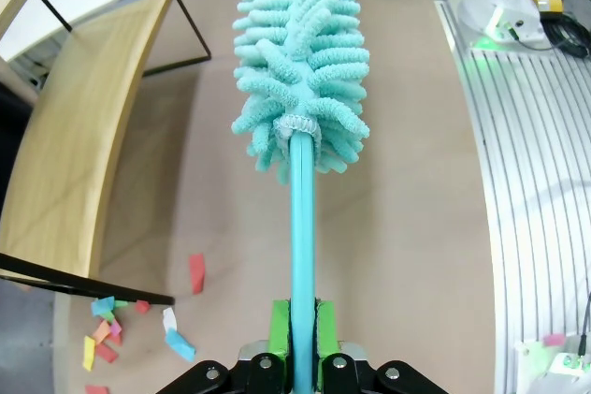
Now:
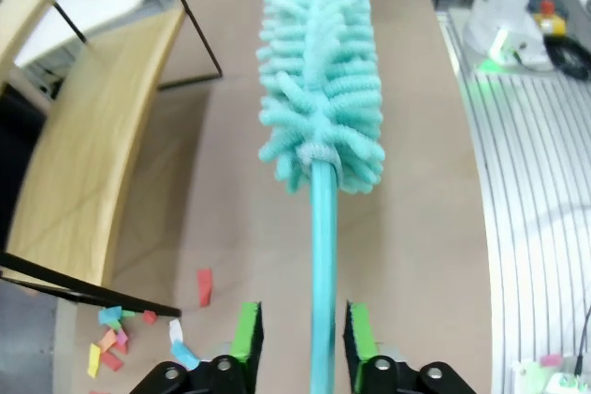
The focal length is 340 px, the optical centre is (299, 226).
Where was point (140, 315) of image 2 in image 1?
[133, 305]
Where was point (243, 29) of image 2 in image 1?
[231, 10]
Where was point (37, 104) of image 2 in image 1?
[25, 96]
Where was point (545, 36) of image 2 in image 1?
[542, 13]
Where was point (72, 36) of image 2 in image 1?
[59, 26]
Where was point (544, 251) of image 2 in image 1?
[545, 229]
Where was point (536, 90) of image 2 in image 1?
[534, 67]
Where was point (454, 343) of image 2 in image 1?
[456, 325]
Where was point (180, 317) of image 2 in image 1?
[173, 305]
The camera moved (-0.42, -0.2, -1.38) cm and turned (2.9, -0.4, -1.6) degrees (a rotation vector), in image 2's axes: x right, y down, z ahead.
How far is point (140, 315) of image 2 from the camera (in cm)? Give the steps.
Match in image 1: (133, 305)
Lens distortion: too large to triangulate
Estimated depth ≈ 43.1 cm
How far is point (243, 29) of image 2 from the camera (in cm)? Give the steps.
Match in image 1: (231, 10)
Lens distortion: too large to triangulate
Estimated depth ≈ 58.4 cm
